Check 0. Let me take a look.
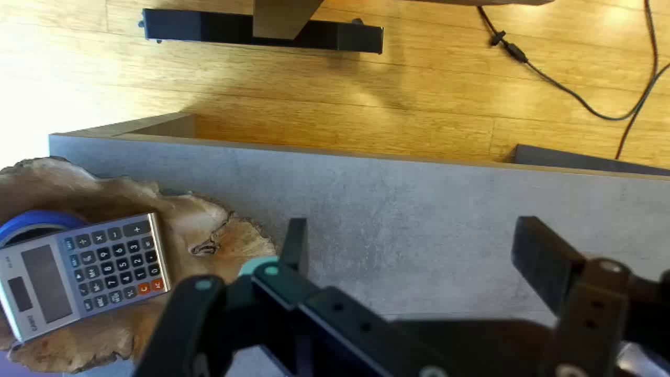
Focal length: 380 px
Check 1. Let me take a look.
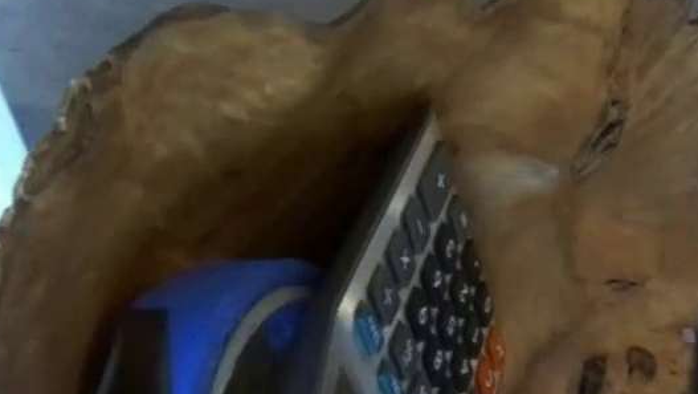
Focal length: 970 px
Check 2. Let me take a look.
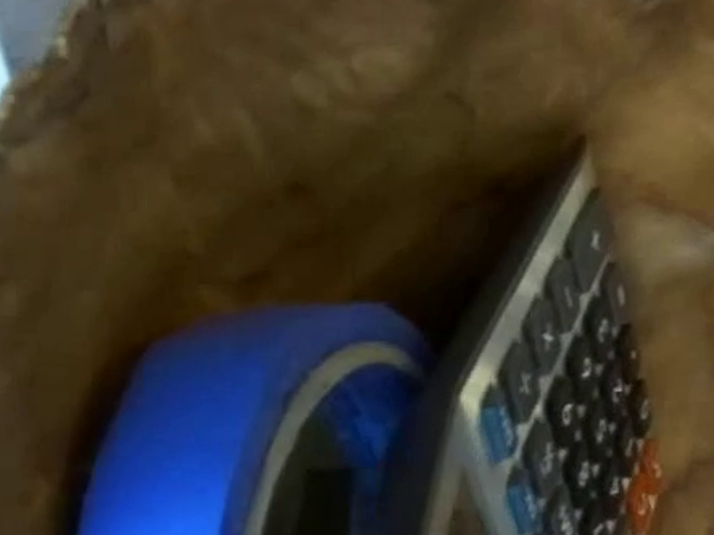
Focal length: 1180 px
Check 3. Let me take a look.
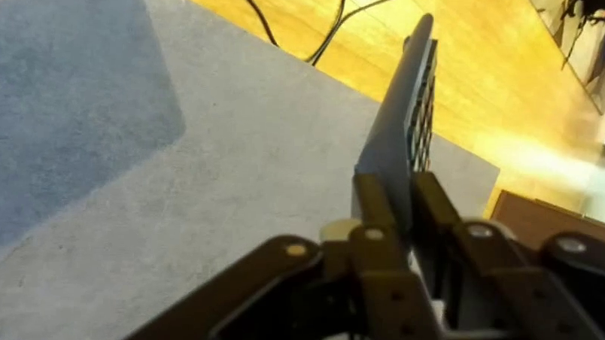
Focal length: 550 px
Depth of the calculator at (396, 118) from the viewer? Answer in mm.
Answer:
About 175 mm.
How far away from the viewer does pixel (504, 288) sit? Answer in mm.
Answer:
About 101 mm.
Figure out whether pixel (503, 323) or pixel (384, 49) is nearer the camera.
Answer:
Pixel (503, 323).
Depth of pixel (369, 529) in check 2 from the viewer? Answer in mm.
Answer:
About 173 mm.
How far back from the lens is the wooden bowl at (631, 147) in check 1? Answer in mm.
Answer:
About 342 mm.
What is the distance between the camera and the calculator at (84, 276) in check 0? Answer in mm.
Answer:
About 391 mm.
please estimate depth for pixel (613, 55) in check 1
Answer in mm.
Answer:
About 318 mm.
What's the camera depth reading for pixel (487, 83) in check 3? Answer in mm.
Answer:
About 2724 mm.
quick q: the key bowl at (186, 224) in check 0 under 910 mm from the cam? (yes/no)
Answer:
Yes.
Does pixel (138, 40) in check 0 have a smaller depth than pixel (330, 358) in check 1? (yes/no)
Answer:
No.
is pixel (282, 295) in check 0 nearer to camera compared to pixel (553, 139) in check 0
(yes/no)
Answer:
Yes.
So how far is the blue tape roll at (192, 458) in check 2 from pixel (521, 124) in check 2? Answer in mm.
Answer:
About 116 mm.
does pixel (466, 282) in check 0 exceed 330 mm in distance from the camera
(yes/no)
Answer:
Yes.
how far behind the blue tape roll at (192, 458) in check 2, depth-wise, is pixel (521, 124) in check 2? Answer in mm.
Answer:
About 84 mm.
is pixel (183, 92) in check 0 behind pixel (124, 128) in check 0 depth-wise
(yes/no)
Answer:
Yes.
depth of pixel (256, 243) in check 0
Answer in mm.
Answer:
About 426 mm.
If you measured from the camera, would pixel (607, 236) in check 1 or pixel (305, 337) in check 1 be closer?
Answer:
Pixel (305, 337) in check 1.
